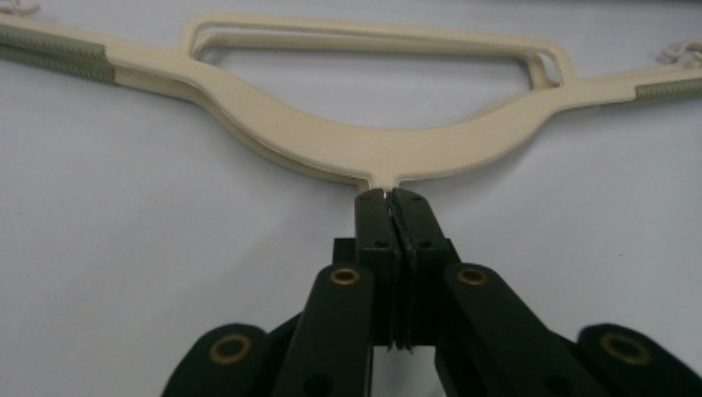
| the point at (302, 66) z distance from camera | 15.3 cm |
| estimated depth of the thin metal neck stub seen at (386, 187) | 10.3 cm |
| camera-nearest of the point at (586, 75) and the point at (14, 111) | the point at (14, 111) |
| the thin metal neck stub seen at (386, 187) ↔ the point at (464, 28) distance | 11.0 cm |
| the point at (464, 28) distance from lens | 16.9 cm |
| camera depth of the point at (437, 280) | 7.6 cm |
